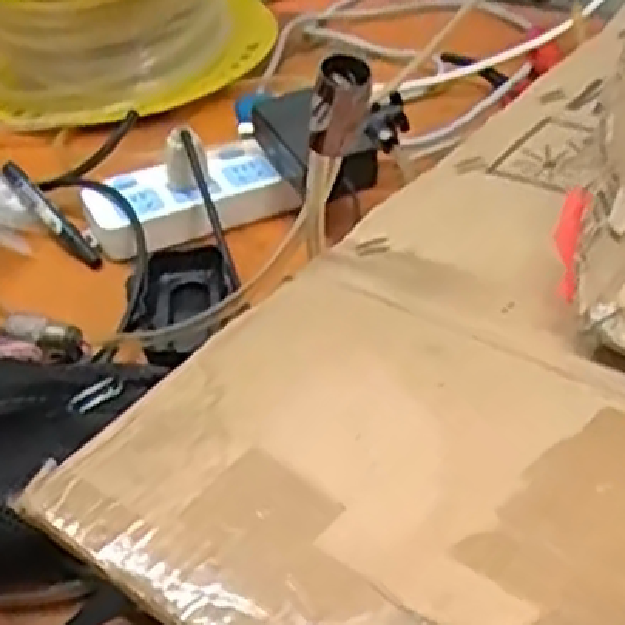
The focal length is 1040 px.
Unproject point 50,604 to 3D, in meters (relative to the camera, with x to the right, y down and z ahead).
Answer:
(-0.121, 0.135, 0.473)

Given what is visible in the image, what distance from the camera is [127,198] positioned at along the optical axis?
0.743m

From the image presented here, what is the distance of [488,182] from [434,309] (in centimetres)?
10.4

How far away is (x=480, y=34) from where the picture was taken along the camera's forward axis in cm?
102.3

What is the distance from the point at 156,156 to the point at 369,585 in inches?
21.60

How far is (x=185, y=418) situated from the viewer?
14.74 inches

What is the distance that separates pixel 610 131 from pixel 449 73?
1.628 feet

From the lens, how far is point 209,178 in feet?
2.372

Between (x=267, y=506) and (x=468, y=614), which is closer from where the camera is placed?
(x=468, y=614)

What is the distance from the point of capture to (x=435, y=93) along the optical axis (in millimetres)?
885

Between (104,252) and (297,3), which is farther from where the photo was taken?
(297,3)

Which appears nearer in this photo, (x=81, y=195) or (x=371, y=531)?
(x=371, y=531)

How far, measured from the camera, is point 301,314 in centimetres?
41.3

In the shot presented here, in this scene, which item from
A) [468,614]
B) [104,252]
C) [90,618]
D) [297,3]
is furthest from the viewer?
[297,3]

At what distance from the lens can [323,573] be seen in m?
0.311

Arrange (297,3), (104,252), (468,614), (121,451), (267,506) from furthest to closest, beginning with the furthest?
(297,3), (104,252), (121,451), (267,506), (468,614)

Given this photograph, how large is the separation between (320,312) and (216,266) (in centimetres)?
27.8

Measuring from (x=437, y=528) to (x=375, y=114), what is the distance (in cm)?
47.8

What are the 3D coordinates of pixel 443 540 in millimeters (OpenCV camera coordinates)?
(39, 69, 317)

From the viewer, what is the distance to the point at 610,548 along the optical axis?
30.7 cm

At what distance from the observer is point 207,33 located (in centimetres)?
94.1

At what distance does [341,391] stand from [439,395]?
0.111 feet

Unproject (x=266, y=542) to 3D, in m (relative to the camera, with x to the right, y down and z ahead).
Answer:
(-0.015, 0.072, 0.325)
